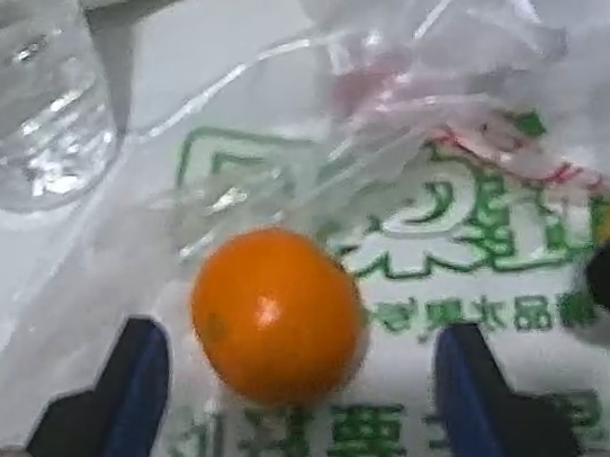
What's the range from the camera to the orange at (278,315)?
About 152mm from the camera.
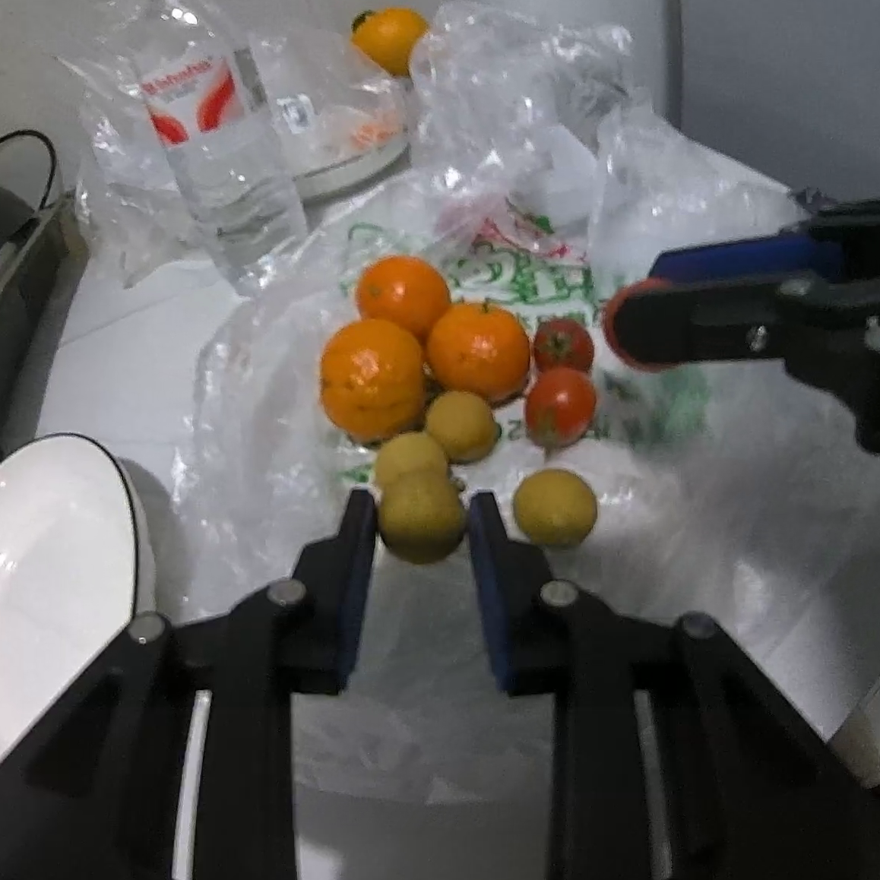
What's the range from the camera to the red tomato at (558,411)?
About 154mm from the camera.
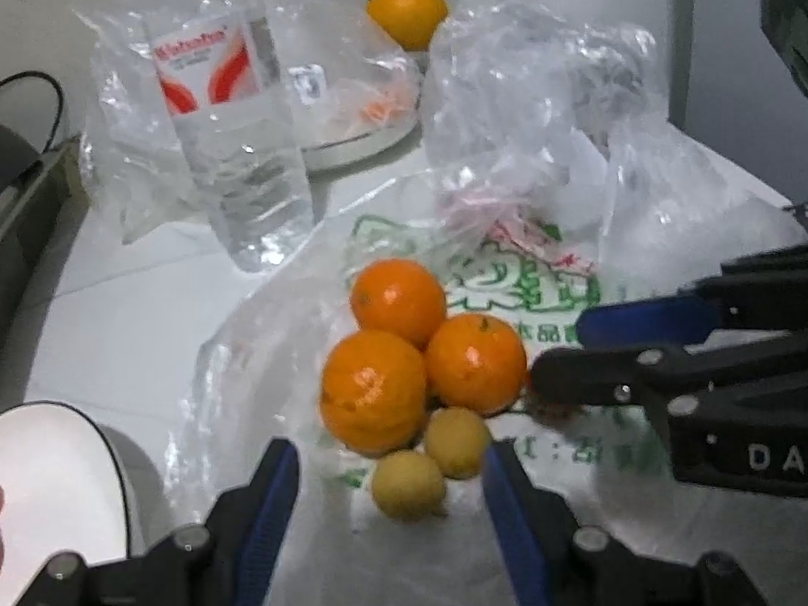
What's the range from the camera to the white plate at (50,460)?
About 173mm from the camera.
